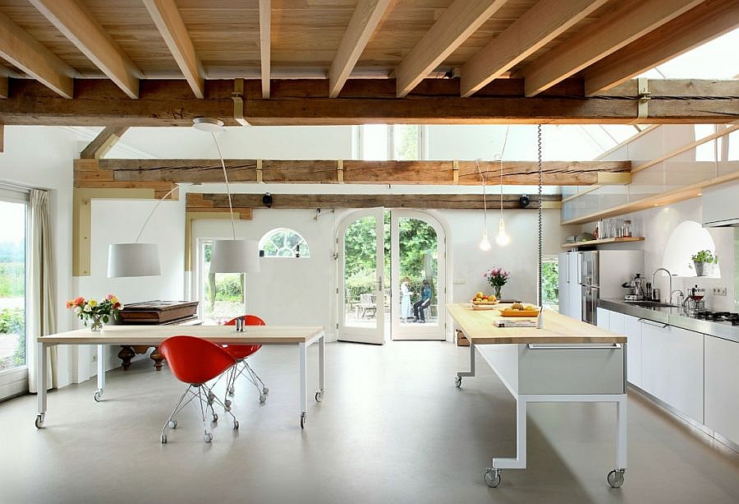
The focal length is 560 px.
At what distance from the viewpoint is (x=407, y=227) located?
9.91 meters

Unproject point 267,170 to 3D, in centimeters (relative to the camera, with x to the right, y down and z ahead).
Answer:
(-120, -96, 661)

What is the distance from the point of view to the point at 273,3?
8.58 ft

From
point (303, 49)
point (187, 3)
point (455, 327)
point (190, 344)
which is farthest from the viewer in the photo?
point (455, 327)

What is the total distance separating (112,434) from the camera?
4559 millimetres

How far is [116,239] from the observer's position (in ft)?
24.3

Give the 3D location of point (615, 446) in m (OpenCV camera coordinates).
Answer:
(1.85, 1.46, 4.23)

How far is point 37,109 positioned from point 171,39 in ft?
4.69

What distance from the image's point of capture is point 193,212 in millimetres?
9641

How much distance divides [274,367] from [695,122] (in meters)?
5.55

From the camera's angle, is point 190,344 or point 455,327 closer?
point 190,344

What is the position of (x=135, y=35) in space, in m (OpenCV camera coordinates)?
(-1.24, -1.14, 2.97)

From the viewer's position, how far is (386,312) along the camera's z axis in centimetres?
979

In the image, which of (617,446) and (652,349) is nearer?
(617,446)

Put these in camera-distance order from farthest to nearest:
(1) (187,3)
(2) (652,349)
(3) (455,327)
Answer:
(3) (455,327), (2) (652,349), (1) (187,3)

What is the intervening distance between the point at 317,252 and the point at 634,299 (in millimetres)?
5161

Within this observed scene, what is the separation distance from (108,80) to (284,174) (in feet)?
10.2

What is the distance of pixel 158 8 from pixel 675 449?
4437mm

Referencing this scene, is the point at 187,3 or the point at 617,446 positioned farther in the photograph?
the point at 617,446

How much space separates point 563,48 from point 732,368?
2.71 meters

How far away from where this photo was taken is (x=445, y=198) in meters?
9.56

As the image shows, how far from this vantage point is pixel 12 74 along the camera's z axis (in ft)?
11.3

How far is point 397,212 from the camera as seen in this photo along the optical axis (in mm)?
9898
